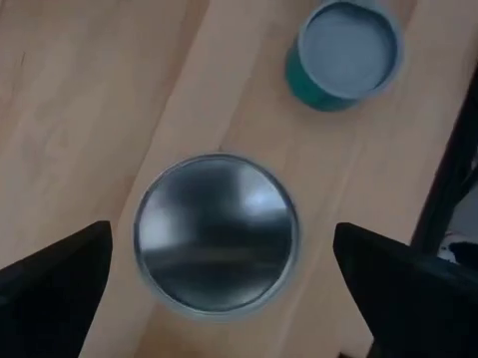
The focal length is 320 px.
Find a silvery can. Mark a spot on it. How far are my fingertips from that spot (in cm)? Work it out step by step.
Where the fingertips would meet: pixel (229, 239), depth ≈ 11.0 cm
Silvery can: pixel (216, 234), depth ≈ 12.8 cm
Ahead = object depth − fingertip depth = 12.8 − 11.0 = 1.8 cm
Right of the fingertips ≈ -0.4 cm
Down from the fingertips ≈ 0.2 cm
Distance = √(ahead² + right² + down²) = √(1.8² + (-0.4)² + 0.2²) = 1.9 cm
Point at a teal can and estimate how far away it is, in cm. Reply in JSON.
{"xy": [345, 55], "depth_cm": 20.6}
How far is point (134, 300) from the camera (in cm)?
22.1
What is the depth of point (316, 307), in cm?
22.6
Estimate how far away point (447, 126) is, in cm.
23.2
